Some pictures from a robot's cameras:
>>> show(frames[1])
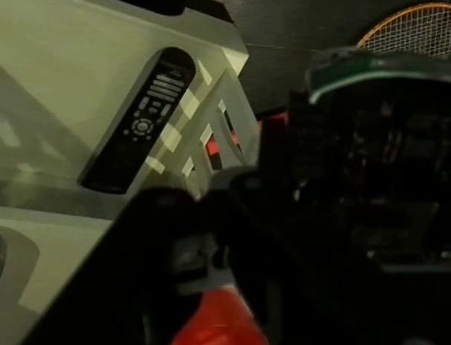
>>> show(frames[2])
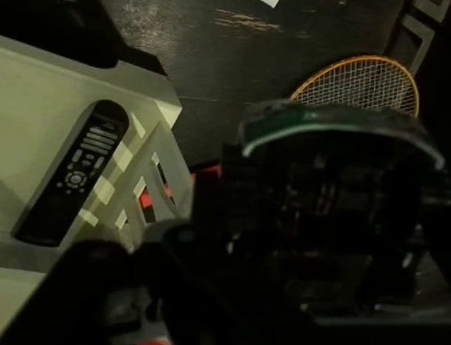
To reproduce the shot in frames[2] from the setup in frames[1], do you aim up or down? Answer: up
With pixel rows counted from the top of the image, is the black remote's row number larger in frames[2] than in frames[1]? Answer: yes
